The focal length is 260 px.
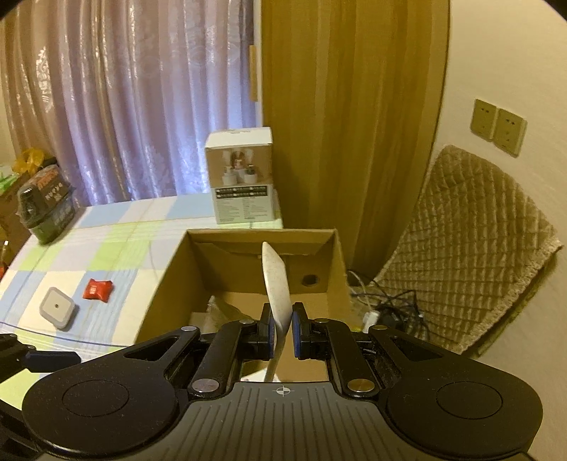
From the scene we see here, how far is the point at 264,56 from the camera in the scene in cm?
49.4

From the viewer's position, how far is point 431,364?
6.1 centimetres

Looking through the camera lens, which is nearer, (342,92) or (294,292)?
(294,292)

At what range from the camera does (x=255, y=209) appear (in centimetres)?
57.4

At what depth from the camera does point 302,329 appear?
9.5 centimetres

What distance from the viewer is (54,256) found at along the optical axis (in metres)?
0.508

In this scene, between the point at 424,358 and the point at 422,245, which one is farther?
the point at 422,245

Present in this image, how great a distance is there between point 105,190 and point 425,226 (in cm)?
172.0

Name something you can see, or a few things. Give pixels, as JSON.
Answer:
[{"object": "white spoon", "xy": [275, 284]}]

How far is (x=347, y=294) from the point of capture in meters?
0.270

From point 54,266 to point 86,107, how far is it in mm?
1165

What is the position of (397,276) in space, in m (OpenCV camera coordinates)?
(0.367, 0.096, 0.793)

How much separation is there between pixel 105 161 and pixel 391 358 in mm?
1745

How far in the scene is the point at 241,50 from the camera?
108.9 centimetres

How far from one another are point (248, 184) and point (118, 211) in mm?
412

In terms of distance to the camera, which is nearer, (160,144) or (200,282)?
(200,282)

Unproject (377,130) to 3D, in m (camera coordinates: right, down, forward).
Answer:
(0.256, -0.312, 0.638)

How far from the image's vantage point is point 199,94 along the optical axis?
4.029ft
